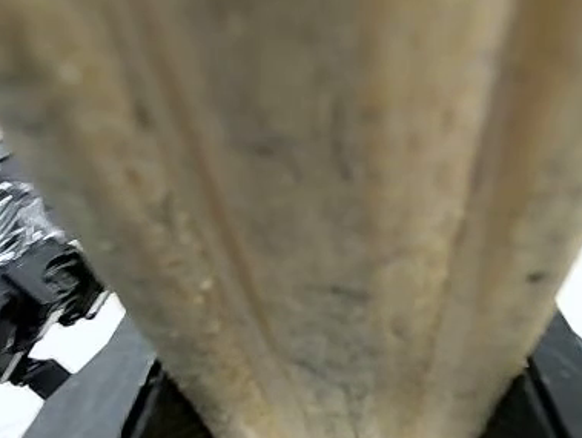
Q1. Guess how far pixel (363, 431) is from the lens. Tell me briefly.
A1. Somewhere near 63 mm.

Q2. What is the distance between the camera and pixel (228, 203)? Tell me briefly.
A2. About 44 mm from the camera.

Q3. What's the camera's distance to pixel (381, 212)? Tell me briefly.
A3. 42 mm or so.

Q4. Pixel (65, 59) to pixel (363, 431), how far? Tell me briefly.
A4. 56 mm

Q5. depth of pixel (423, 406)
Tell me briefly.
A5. About 60 mm.

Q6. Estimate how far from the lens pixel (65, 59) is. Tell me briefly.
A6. Somewhere near 37 mm.

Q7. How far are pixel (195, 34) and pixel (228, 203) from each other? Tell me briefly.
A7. It comes to 15 mm.

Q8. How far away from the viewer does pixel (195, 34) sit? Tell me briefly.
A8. Looks like 35 mm.

